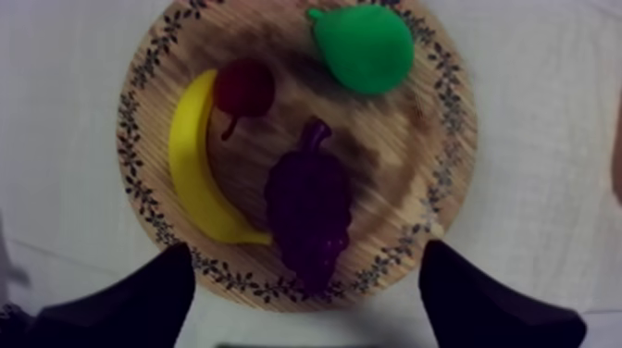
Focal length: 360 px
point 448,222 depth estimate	28 centimeters
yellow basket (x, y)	yellow basket not found
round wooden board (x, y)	411,157
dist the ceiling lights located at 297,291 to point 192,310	can't see any ceiling lights
